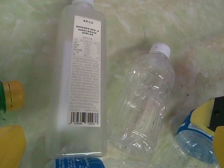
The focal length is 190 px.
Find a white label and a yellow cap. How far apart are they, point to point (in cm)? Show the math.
White label: at (82, 74), depth ≈ 19.7 cm
Yellow cap: at (14, 95), depth ≈ 18.5 cm
Offset in the image plane ≈ 6.8 cm
Depth offset = 19.7 - 18.5 = 1.2 cm
Straight-line distance = √(offset in the image plane² + depth offset²) = √(6.8² + 1.2²) = 6.9 cm
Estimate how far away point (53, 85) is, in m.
0.201
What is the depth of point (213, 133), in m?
0.199
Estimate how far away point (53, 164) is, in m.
0.165
